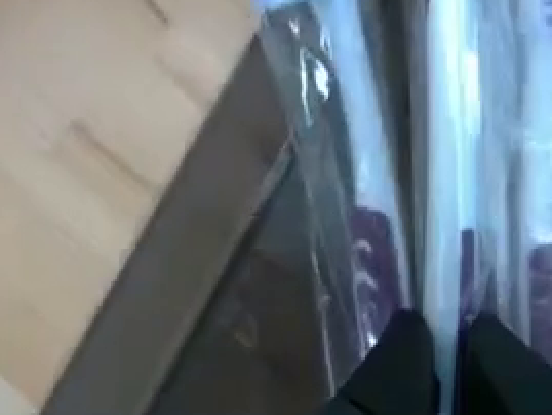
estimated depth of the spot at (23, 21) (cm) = 16.8
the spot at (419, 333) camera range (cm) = 9.2
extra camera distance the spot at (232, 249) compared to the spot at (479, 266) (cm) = 5.6
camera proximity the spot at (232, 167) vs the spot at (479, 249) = spot at (479, 249)
